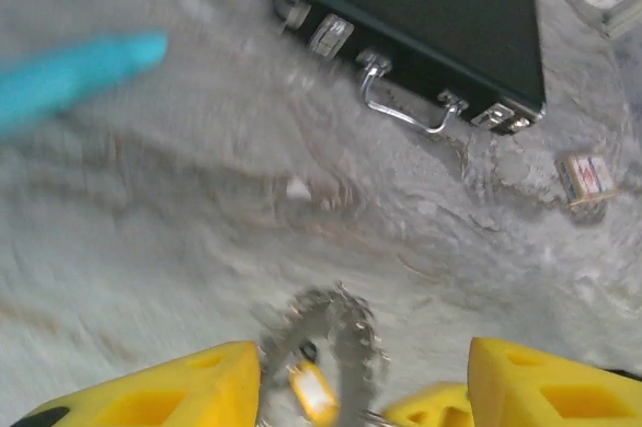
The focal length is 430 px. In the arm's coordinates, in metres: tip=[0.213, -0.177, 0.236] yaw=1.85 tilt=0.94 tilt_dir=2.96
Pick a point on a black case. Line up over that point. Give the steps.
Black case: pixel (434, 18)
Where the gripper would land: (182, 364)
Gap right in the image ≈ 0.174 m
Gap up in the image ≈ 0.310 m
Image right, in the arm's axes = (cos(yaw), sin(yaw)) = (cos(1.85), sin(1.85)) = (-0.276, 0.961)
Image up, in the arm's axes = (-sin(yaw), cos(yaw)) = (-0.961, -0.276)
Move = gap right · image right + gap up · image up = 0.174 · (-0.276, 0.961) + 0.310 · (-0.961, -0.276) = (-0.346, 0.082) m
Goal = tip + move = (0.213, -0.177) + (-0.346, 0.082) = (-0.133, -0.095) m
Distance to move = √((-0.346)² + 0.082²) = 0.356 m
Lined up to begin with (within 0.02 m)? 0.356 ≥ 0.02, so no
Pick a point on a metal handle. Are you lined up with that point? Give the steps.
Metal handle: pixel (378, 65)
Where the gripper would land: (182, 364)
Gap right in the image ≈ 0.133 m
Gap up in the image ≈ 0.263 m
Image right, in the arm's axes = (cos(yaw), sin(yaw)) = (cos(1.85), sin(1.85)) = (-0.276, 0.961)
Image up, in the arm's axes = (-sin(yaw), cos(yaw)) = (-0.961, -0.276)
Move = gap right · image right + gap up · image up = 0.133 · (-0.276, 0.961) + 0.263 · (-0.961, -0.276) = (-0.289, 0.055) m
Goal = tip + move = (0.213, -0.177) + (-0.289, 0.055) = (-0.076, -0.122) m
Distance to move = √((-0.289)² + 0.055²) = 0.294 m
Lined up (within 0.02 m)? 0.294 ≥ 0.02, so no
